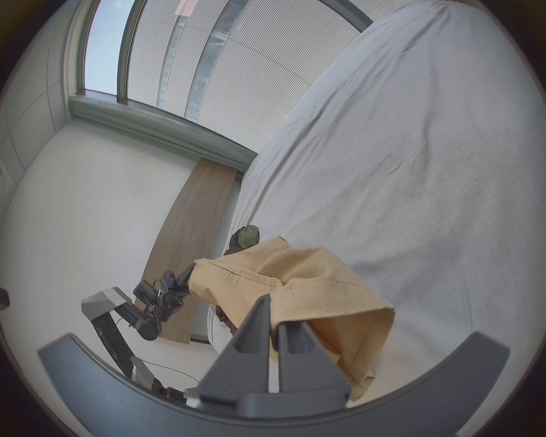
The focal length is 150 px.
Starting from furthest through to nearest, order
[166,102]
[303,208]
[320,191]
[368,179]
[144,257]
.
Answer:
[166,102] > [144,257] > [303,208] > [320,191] > [368,179]

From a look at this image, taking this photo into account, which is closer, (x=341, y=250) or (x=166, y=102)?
(x=341, y=250)

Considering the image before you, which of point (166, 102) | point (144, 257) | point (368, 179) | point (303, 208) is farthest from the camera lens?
point (166, 102)

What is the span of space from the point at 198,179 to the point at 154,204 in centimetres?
42.7

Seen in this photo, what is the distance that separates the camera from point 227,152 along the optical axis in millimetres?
1241

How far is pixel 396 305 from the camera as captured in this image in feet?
0.41

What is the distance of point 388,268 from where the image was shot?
15.1 centimetres

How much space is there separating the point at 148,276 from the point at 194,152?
1116 mm

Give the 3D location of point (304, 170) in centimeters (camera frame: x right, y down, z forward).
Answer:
(9.6, -14.2, 42.1)

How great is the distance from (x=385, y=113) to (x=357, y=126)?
0.07m

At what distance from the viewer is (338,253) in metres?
0.23

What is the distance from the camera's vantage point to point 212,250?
3.428 ft

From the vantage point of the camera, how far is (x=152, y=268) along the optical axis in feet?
2.50

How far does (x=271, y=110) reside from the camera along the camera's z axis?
40.55 inches

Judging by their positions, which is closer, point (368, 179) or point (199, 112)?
point (368, 179)

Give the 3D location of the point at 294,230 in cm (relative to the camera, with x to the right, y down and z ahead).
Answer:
(5.5, 3.0, 36.5)

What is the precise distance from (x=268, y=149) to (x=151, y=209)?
3.303 ft

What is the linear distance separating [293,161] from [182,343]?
116.1cm

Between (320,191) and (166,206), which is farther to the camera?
(166,206)

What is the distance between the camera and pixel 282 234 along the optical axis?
0.41m

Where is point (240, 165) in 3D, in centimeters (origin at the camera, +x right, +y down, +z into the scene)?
(-31.2, -52.2, 137.1)

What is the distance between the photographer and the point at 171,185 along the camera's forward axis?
1118 mm

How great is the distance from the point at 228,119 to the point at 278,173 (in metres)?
0.94
